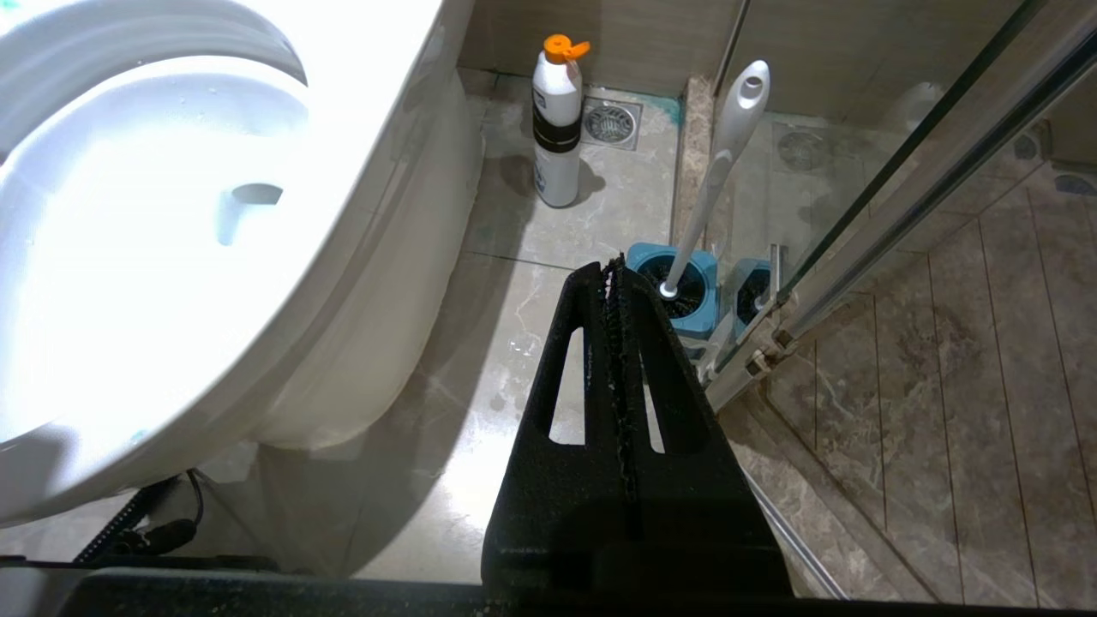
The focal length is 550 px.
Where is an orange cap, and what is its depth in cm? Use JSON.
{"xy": [561, 52], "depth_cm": 64.2}
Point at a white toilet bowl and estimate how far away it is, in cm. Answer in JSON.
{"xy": [242, 152], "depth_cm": 56.8}
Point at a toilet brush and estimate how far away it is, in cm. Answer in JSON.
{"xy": [680, 275], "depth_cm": 59.1}
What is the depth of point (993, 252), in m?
0.797
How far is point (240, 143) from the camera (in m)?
0.562
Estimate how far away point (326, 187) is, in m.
0.374
